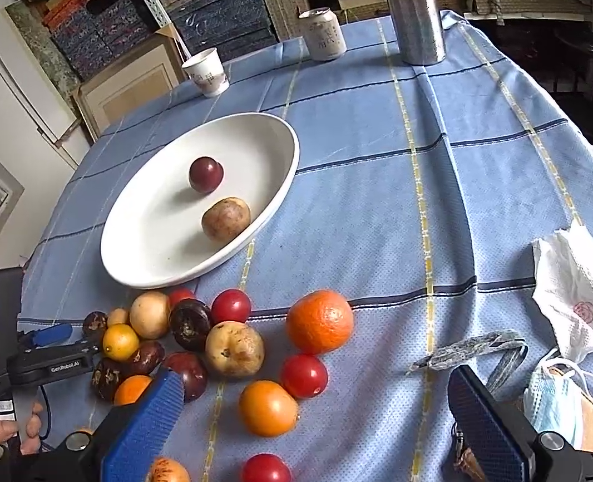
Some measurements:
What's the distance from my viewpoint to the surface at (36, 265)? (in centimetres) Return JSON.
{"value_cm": 49.3}
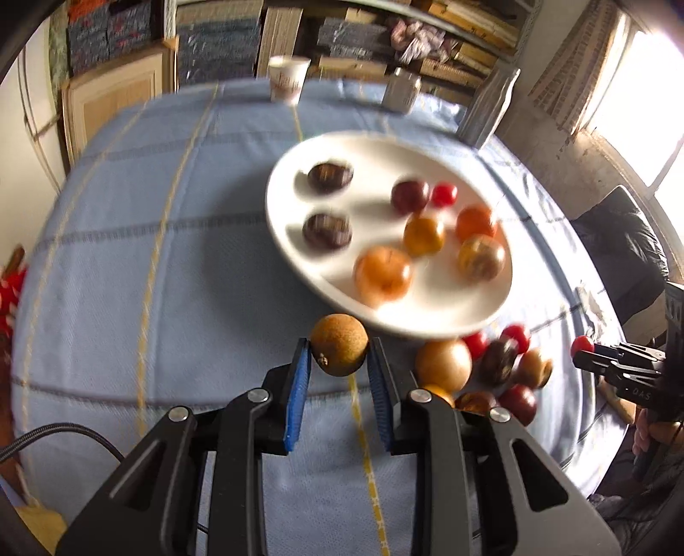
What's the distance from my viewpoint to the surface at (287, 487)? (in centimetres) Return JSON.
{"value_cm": 13.1}
